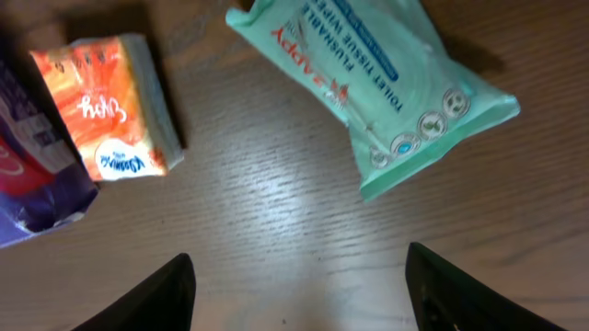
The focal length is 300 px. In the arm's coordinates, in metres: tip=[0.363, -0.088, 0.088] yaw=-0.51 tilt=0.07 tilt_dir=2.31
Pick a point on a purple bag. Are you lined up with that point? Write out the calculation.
Purple bag: pixel (48, 188)
Spot straight below the gripper: (304, 157)
Error right in the image ≈ -0.150 m
Error up in the image ≈ -0.014 m
Image right, in the arm's axes = (cos(yaw), sin(yaw)) = (cos(-0.51), sin(-0.51)) = (0.873, -0.488)
Image up, in the arm's axes = (-sin(yaw), cos(yaw)) = (0.488, 0.873)
Move = error right × image right + error up × image up = -0.150 × (0.873, -0.488) + (-0.014) × (0.488, 0.873) = (-0.138, 0.061) m
Goal = tip + move = (0.363, -0.088) + (-0.138, 0.061) = (0.225, -0.027) m
Length of the move = √((-0.138)² + 0.061²) = 0.151 m
Lined up (within 0.02 m)? 0.151 ≥ 0.02, so no
